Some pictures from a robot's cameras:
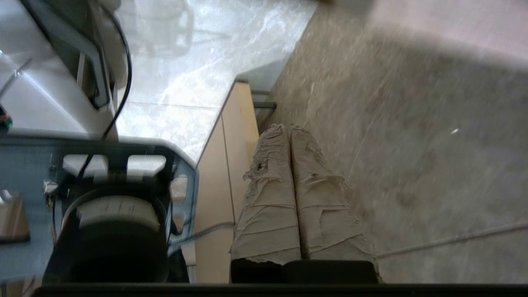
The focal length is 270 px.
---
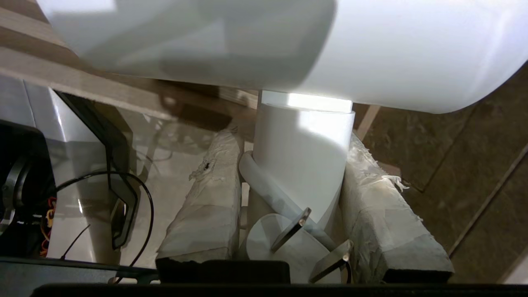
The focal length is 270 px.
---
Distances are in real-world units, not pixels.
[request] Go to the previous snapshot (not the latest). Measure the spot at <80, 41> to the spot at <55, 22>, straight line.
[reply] Approximately 1.7 in.
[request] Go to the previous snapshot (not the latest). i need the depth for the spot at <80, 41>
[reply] It's roughly 15.7 in from the lens.
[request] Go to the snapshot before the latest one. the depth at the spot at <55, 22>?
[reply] Roughly 14.1 in.
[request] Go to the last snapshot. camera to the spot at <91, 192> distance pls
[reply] Depth: 20.6 in.
